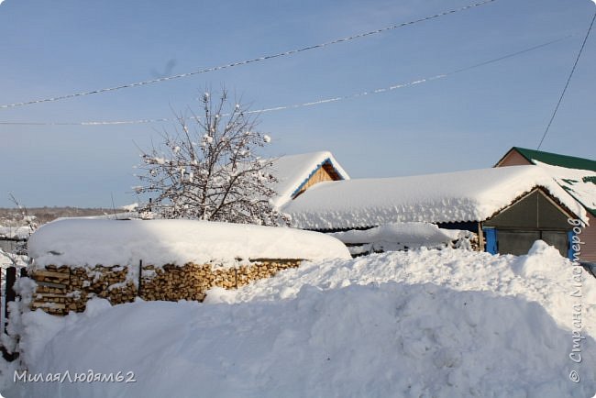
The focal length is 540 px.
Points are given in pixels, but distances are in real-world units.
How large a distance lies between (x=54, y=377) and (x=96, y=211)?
139ft

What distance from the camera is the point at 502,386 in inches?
245

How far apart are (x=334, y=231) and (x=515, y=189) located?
6857 mm

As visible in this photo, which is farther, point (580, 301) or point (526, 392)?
point (580, 301)

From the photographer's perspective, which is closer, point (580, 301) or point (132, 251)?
point (580, 301)

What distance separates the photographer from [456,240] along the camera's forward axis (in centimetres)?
1582

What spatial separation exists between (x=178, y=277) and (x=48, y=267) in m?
2.34

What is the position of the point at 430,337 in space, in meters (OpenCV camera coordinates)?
(1.70, 1.78, 6.96)

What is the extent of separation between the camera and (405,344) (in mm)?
6801

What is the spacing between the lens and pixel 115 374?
25.2 ft

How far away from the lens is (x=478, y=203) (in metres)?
17.8

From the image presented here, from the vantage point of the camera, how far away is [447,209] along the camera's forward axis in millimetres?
18594

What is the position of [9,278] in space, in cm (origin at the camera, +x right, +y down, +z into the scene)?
(-531, 146, 998)

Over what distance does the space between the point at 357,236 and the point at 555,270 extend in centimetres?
864

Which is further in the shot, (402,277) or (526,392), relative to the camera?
(402,277)

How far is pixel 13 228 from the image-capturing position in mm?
41156

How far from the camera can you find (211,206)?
57.8 ft

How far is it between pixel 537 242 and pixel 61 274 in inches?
342

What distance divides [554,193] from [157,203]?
47.9 ft

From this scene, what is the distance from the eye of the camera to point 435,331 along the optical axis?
22.8 ft

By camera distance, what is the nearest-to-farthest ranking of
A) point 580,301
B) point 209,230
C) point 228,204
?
point 580,301, point 209,230, point 228,204

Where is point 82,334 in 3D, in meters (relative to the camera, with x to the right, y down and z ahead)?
(-3.55, 2.23, 8.95)

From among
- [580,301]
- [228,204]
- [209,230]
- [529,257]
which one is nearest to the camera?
[580,301]
